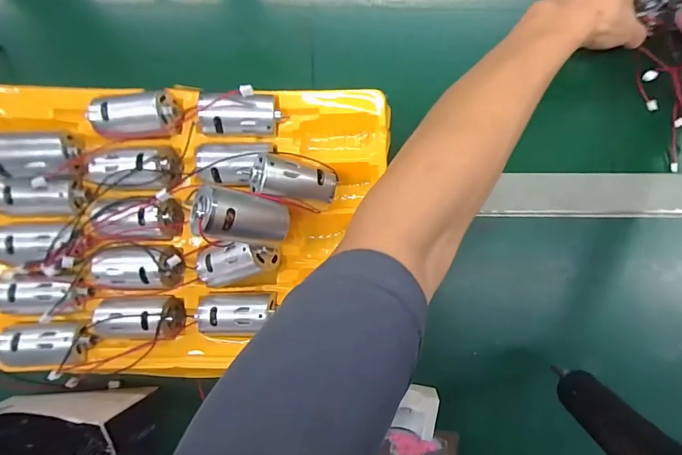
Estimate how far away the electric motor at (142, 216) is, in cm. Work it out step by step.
Edge pixels: (89, 218), (184, 218)
Physical span ≈ 7.6 cm
Span in the image = 184 − 89 = 95 px
Focal length ≈ 390 px
Distance = focal length × physical span ÷ span in the image = 390 × 7.6 ÷ 95 = 31.2 cm
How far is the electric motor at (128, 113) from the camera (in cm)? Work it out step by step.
Edge pixels: (87, 120), (181, 111)
Physical span ≈ 7.6 cm
Span in the image = √((181 − 87)² + (120 − 111)²) = 94 px
Distance = focal length × physical span ÷ span in the image = 390 × 7.6 ÷ 94 = 31.5 cm
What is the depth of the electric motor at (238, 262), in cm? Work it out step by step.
Edge pixels: (196, 269), (280, 256)
Physical span ≈ 6.7 cm
Span in the image = √((280 − 196)² + (269 − 256)²) = 85 px
Distance = focal length × physical span ÷ span in the image = 390 × 6.7 ÷ 85 = 30.7 cm
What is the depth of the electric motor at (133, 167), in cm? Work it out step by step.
Edge pixels: (86, 168), (181, 167)
Physical span ≈ 7.6 cm
Span in the image = √((181 − 86)² + (168 − 167)²) = 95 px
Distance = focal length × physical span ÷ span in the image = 390 × 7.6 ÷ 95 = 31.2 cm
